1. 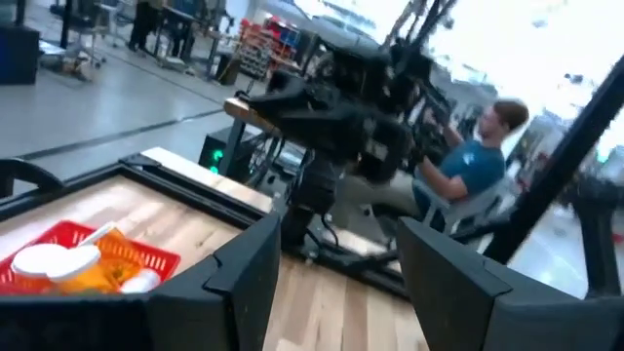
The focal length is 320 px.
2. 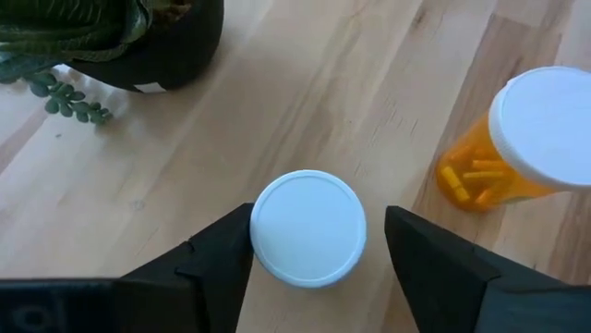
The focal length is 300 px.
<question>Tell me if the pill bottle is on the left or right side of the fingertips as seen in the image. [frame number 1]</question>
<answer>left</answer>
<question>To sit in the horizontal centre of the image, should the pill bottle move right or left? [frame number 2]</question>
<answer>left</answer>
